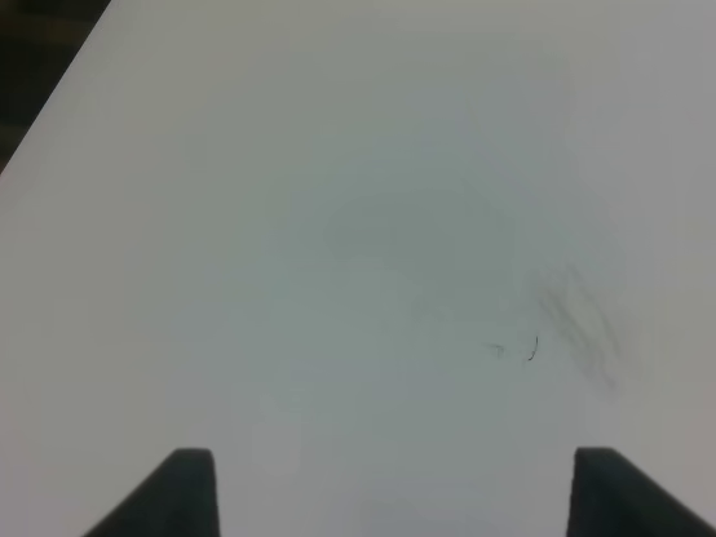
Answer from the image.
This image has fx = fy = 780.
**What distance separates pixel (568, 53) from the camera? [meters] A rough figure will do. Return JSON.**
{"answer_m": 0.51}

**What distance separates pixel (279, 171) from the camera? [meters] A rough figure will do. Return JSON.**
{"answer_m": 0.45}

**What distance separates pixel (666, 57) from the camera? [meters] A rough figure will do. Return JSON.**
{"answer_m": 0.51}

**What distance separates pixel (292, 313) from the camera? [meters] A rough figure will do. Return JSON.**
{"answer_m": 0.40}

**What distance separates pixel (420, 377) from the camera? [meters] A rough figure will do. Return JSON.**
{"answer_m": 0.38}

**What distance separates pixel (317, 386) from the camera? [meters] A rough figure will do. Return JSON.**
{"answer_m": 0.38}

